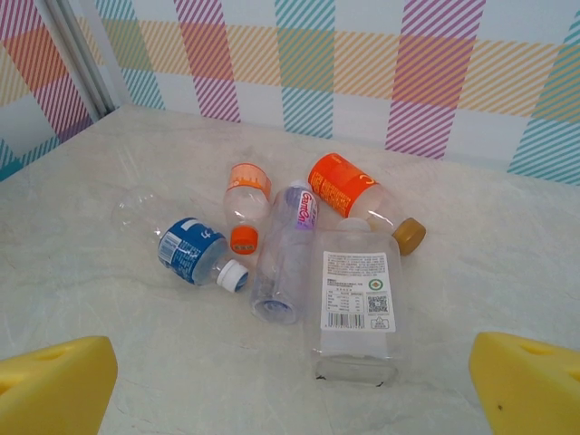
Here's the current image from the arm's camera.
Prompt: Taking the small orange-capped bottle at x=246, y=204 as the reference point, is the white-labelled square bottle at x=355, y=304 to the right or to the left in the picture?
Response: right

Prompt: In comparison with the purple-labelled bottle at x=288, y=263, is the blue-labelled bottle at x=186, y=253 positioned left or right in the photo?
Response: left

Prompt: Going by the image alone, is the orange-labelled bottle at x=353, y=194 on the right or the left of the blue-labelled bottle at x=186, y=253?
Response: right

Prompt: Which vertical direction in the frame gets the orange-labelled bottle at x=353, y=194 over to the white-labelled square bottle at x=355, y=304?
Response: down

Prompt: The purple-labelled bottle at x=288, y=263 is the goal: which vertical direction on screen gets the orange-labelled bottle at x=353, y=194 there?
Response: down

